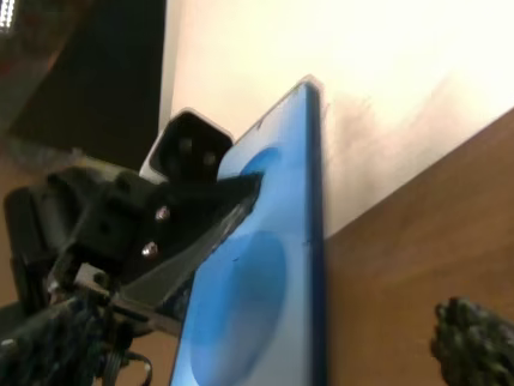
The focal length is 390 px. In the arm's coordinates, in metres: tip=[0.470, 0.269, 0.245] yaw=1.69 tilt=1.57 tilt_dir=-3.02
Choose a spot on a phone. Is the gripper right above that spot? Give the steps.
Phone: at (254, 290)
Going straight down, the gripper lands at: (312, 323)
Error right in the image ≈ -0.021 m
Error up in the image ≈ 0.031 m
Image right, in the arm's axes = (cos(yaw), sin(yaw)) = (cos(1.69), sin(1.69)) = (-0.119, 0.993)
Image up, in the arm's axes = (-sin(yaw), cos(yaw)) = (-0.993, -0.119)
Move = error right × image right + error up × image up = -0.021 × (-0.119, 0.993) + 0.031 × (-0.993, -0.119) = (-0.028, -0.025) m
Target = tip + move = (0.470, 0.269) + (-0.028, -0.025) = (0.442, 0.244) m
Length of the move = √((-0.028)² + (-0.025)²) = 0.038 m
Lined up (within 0.02 m)? 0.038 ≥ 0.02, so no
